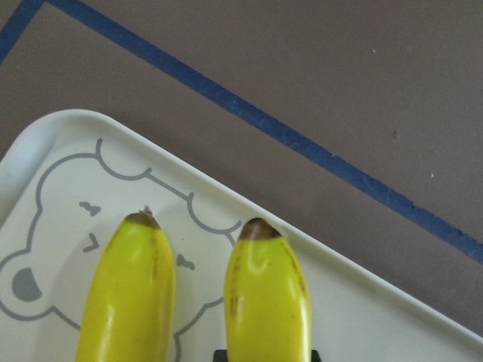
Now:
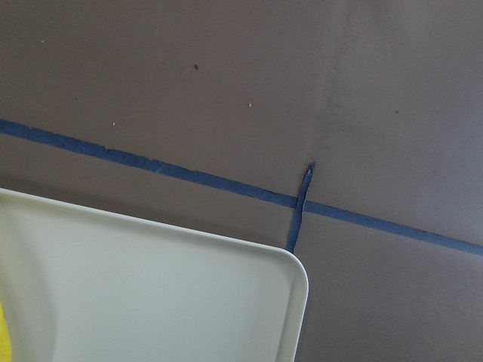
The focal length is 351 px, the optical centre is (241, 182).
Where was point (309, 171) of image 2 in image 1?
out of view
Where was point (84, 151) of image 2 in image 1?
[389, 202]
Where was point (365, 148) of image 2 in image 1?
out of view
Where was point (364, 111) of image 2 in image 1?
out of view
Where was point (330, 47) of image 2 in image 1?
out of view
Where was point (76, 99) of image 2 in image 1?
[397, 133]
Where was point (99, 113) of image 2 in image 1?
[420, 157]
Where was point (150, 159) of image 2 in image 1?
[468, 236]
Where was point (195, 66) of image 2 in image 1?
out of view
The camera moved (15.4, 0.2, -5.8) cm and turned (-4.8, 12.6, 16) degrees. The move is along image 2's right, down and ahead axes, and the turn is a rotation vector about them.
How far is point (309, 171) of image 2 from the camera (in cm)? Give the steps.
Same point in image 1: out of view, so can't triangulate
Depth ≈ 31.3 cm
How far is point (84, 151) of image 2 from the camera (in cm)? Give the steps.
Same point in image 1: (389, 202)
Lens distortion: small
Corrected for the turn = (389, 202) rotated by (4.8, -12.6, -16) degrees = (302, 144)
Parallax in x = 302 - 84 = 218 px
Pixels from centre = 302 - 241 = 61 px
Depth = (focal length * move right - pixels from centre * move ahead) / parallax = (351 * 15.4 - 61 * (-5.8)) / 218 = (5405.4 - (-353.8)) / 218 = 5759.2 / 218 = 26.4 cm
